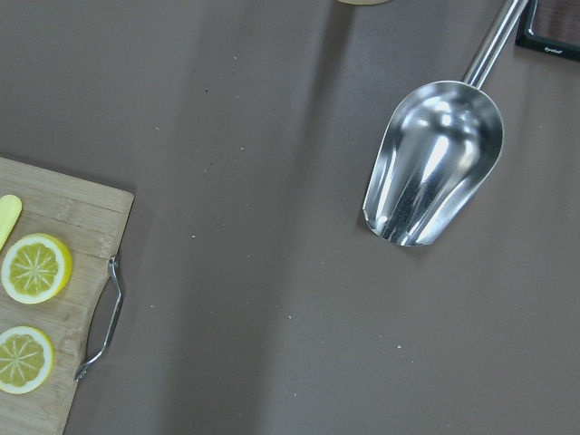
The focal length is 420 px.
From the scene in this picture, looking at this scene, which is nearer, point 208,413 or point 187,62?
point 208,413

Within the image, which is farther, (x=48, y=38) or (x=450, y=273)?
(x=48, y=38)

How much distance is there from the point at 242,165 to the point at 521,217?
0.27 metres

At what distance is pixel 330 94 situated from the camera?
407 millimetres

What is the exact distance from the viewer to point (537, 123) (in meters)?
0.40

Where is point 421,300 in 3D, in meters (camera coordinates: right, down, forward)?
(0.120, 0.077, 0.385)

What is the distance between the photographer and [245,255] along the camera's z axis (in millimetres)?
394

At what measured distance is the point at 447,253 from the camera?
0.39 metres

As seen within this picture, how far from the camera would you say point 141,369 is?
0.39 meters

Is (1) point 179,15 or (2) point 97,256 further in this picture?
(1) point 179,15

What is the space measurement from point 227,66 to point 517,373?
0.39 metres

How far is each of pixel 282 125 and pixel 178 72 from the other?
4.57 inches

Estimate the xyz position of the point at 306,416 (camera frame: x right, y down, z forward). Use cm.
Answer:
(1.4, 18.0, 37.7)

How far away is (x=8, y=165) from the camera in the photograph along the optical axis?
393mm

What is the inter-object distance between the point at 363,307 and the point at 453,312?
8.2 cm

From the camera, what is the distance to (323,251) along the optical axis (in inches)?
15.43

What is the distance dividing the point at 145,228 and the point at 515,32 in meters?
0.41

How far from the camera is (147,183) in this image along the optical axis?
15.87 inches

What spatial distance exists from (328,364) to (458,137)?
9.27 inches

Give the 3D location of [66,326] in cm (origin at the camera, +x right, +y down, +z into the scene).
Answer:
(-20.2, 9.9, 37.6)

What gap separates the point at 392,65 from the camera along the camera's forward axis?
408mm
